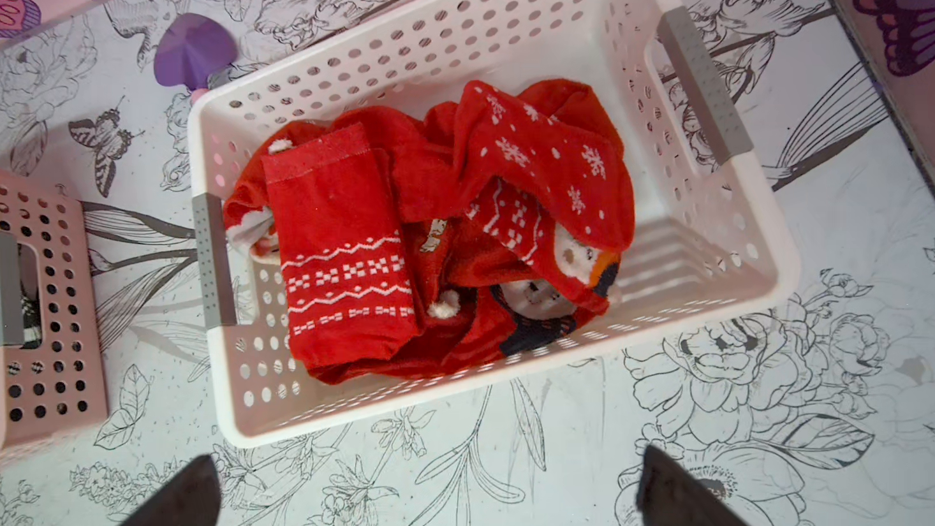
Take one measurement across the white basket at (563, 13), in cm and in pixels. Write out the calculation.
True span ≈ 29.8 cm
Edge pixels: (200, 258), (730, 101)
Span in pixels = √((730 − 200)² + (258 − 101)²) = 553 px
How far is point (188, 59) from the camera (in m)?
0.37
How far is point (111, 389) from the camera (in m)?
0.35
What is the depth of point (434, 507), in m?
0.28
